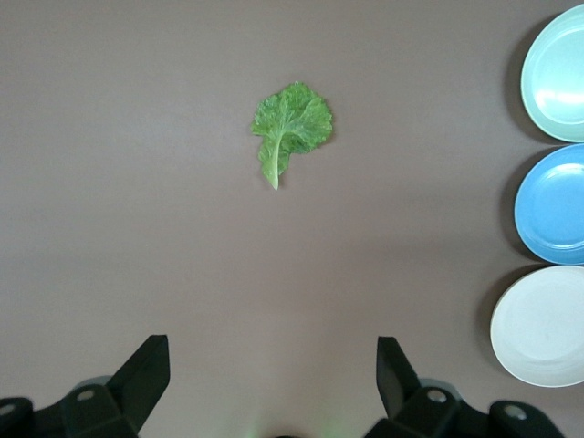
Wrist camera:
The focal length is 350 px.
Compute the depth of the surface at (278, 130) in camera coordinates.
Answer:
578 millimeters
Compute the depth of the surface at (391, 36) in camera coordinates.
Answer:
554 millimeters
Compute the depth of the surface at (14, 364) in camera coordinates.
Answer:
706 millimeters
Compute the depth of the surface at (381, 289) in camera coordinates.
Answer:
632 millimeters
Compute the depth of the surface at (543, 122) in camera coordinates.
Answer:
548 millimeters
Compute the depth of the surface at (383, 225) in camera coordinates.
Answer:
611 millimeters
